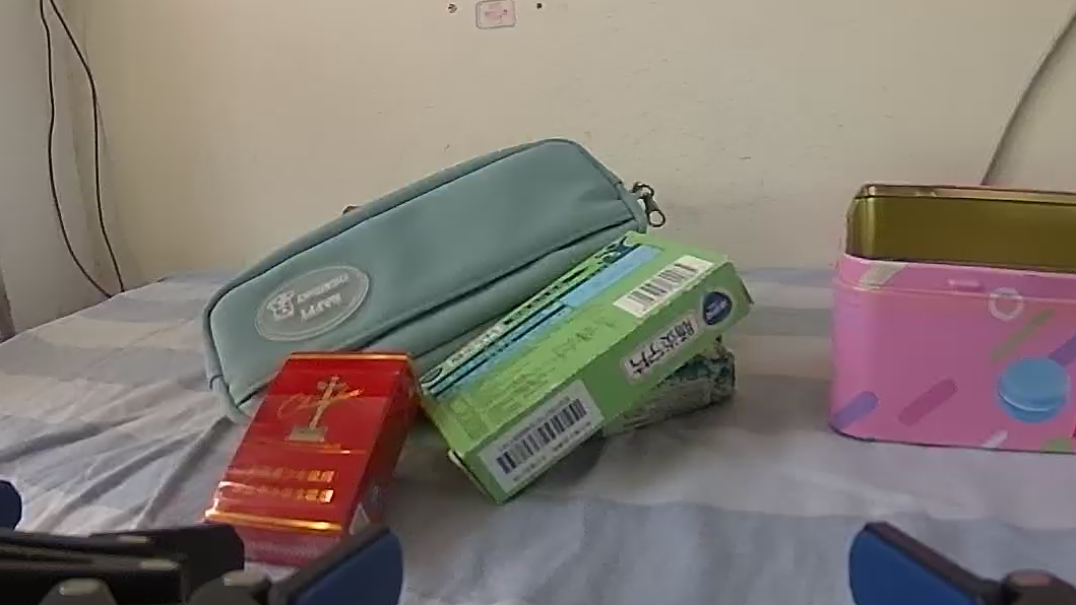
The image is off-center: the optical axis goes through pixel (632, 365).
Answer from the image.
What is the position of the light blue pouch expressed in the camera frame? Axes: x right, y down, z forward. Answer in centimetres.
Answer:
(-9.8, -4.3, 33.2)
